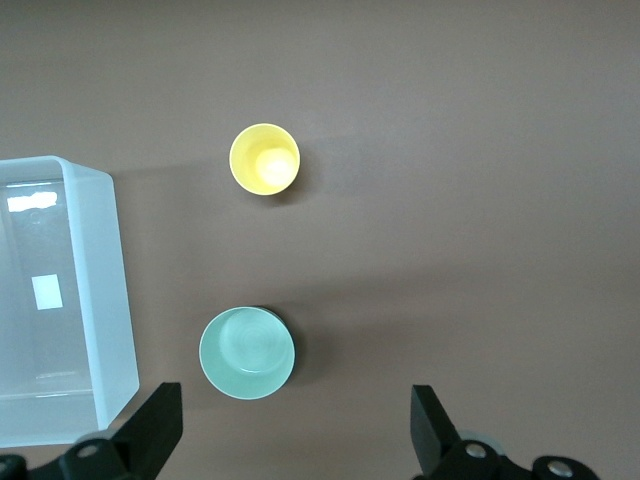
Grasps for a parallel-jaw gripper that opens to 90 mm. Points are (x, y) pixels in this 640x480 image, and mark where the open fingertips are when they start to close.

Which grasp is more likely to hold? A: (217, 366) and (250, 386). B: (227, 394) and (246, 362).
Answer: B

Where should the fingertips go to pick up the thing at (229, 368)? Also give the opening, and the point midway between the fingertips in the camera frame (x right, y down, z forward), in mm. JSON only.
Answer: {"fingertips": [[210, 387], [244, 342]], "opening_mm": 82, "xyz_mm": [-128, 162, 518]}

